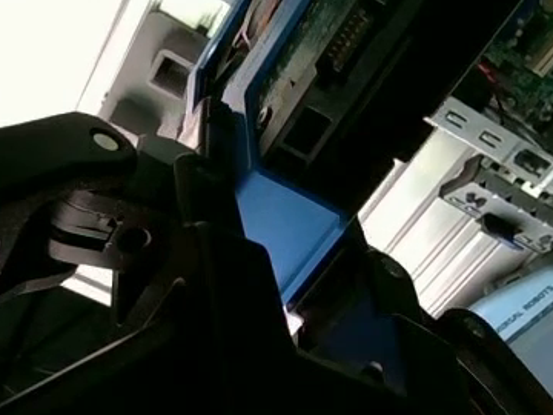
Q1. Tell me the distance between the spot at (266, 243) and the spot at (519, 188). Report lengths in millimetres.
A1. 296 millimetres

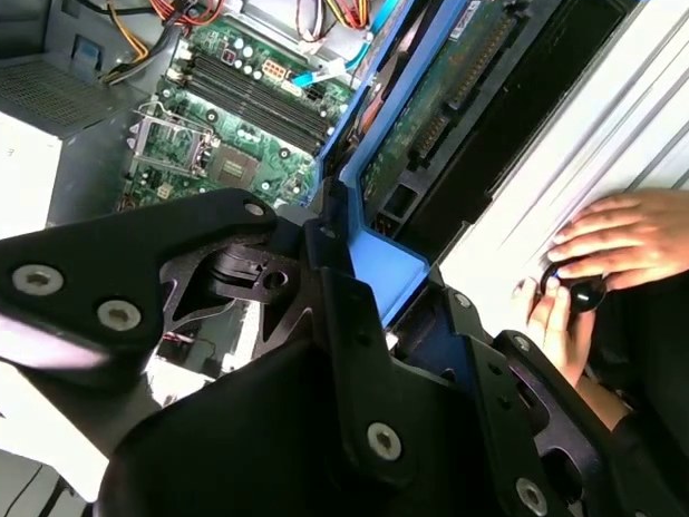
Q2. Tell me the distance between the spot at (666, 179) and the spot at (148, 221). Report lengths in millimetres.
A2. 531 millimetres

